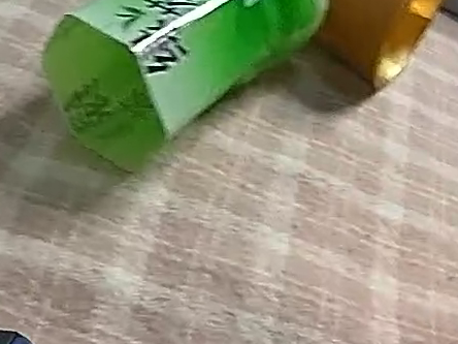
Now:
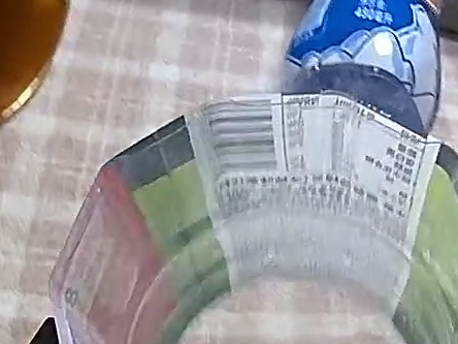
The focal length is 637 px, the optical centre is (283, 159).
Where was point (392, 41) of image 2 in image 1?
out of view
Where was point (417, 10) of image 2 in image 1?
out of view
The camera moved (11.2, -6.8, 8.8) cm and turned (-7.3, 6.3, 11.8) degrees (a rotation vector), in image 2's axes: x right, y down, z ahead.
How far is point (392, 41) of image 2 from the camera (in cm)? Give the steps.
In image 1: out of view, so can't triangulate
Depth ≈ 23.0 cm
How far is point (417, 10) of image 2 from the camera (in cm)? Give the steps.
In image 1: out of view, so can't triangulate
Depth ≈ 25.4 cm
